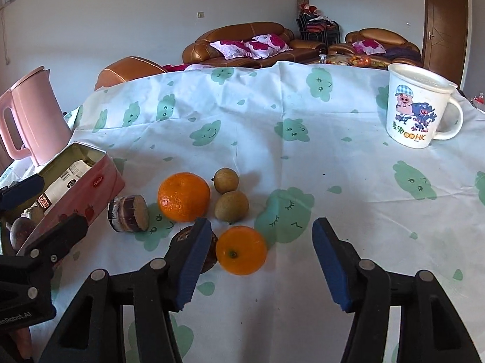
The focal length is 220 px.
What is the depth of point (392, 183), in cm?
19.4
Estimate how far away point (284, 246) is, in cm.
15.2
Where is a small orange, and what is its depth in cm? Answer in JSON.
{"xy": [241, 251], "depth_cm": 12.1}
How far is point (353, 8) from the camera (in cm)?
295.9
